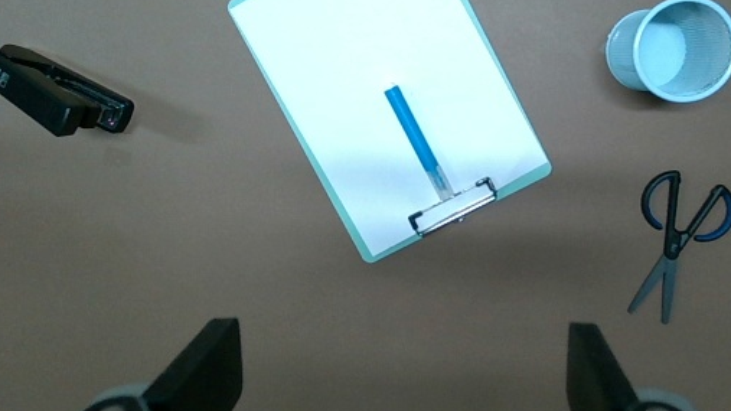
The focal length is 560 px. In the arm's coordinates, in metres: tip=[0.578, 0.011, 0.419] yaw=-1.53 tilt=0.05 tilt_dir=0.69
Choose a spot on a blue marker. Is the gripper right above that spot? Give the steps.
Blue marker: pixel (437, 178)
Where the gripper would land: (444, 161)
Offset right in the picture ~ -0.007 m
Offset up in the picture ~ -0.018 m
Picture right, in the arm's axes = (cos(yaw), sin(yaw)) = (cos(-1.53), sin(-1.53)) = (0.041, -0.999)
Picture up, in the arm's axes = (-sin(yaw), cos(yaw)) = (0.999, 0.041)
Move = offset right * picture right + offset up * picture up = -0.007 * (0.041, -0.999) + (-0.018) * (0.999, 0.041) = (-0.018, 0.006) m
New position = tip + move = (0.578, 0.011) + (-0.018, 0.006) = (0.560, 0.017) m
Length of the move = sqrt((-0.018)**2 + 0.006**2) = 0.019 m
Lined up (within 0.02 m)? 0.019 < 0.02, so yes
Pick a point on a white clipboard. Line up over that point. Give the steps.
White clipboard: pixel (371, 16)
Where the gripper would land: (444, 161)
Offset right in the picture ~ -0.072 m
Offset up in the picture ~ 0.149 m
Picture right, in the arm's axes = (cos(yaw), sin(yaw)) = (cos(-1.53), sin(-1.53)) = (0.041, -0.999)
Picture up, in the arm's axes = (-sin(yaw), cos(yaw)) = (0.999, 0.041)
Move = offset right * picture right + offset up * picture up = -0.072 * (0.041, -0.999) + 0.149 * (0.999, 0.041) = (0.146, 0.078) m
New position = tip + move = (0.578, 0.011) + (0.146, 0.078) = (0.724, 0.089) m
Length of the move = sqrt(0.146**2 + 0.078**2) = 0.166 m
Lined up to begin with (within 0.02 m)? 0.166 >= 0.02, so no
